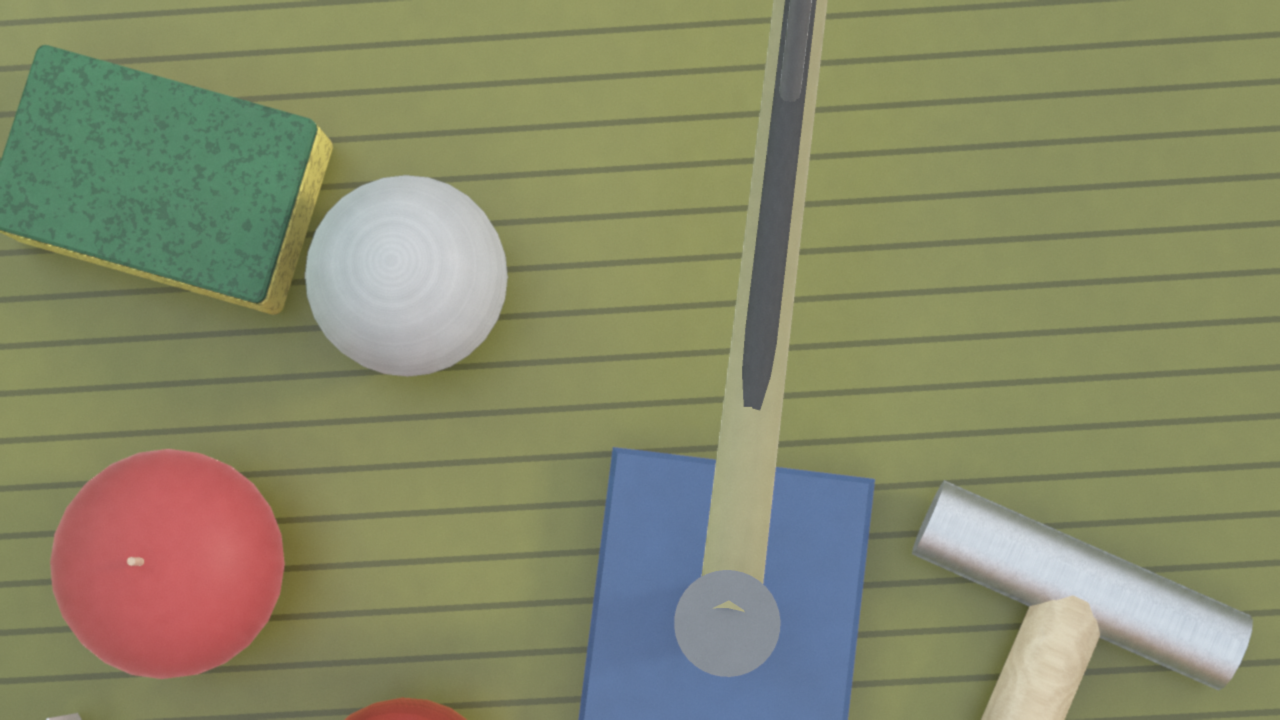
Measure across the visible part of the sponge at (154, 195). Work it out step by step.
Physical span: about 6.6 cm
Edges: (132, 273), (186, 84)
Span in the image = sqrt((186 - 132)^2 + (273 - 84)^2) = 197 px
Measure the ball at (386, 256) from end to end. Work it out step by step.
Physical span: about 6.5 cm
Edges: (335, 205), (477, 346)
Span in the image = sqrt((477 - 335)^2 + (346 - 205)^2) = 200 px
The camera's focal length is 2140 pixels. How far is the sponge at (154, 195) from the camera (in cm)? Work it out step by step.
Distance = focal length * physical span / span in the image = 2140 * 6.6 / 197 = 71.7 cm
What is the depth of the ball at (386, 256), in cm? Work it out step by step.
Distance = focal length * physical span / span in the image = 2140 * 6.5 / 200 = 69.5 cm
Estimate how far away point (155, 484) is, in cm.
67.9
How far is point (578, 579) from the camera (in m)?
0.732
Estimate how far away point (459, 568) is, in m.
0.734
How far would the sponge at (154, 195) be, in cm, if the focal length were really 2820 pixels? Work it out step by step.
Distance = focal length * physical span / span in the image = 2820 * 6.6 / 197 = 94.5 cm
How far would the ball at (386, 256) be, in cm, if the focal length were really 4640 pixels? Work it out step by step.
Distance = focal length * physical span / span in the image = 4640 * 6.5 / 200 = 150.8 cm
